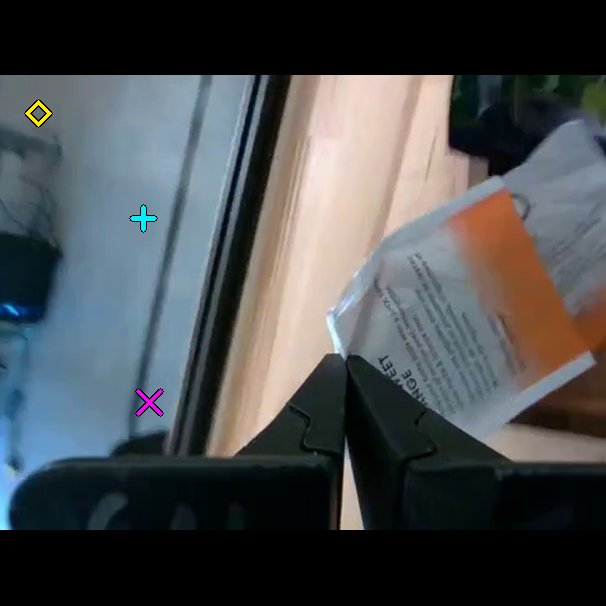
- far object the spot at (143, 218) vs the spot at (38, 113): The spot at (38, 113)
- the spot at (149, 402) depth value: 1.80 m
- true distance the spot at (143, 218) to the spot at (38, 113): 1.56 m
